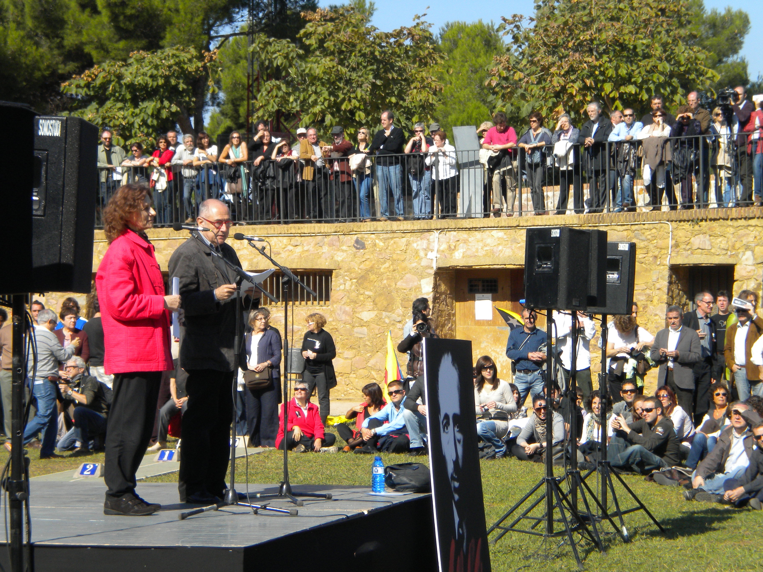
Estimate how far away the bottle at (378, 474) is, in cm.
1340.0
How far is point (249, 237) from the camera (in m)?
12.38
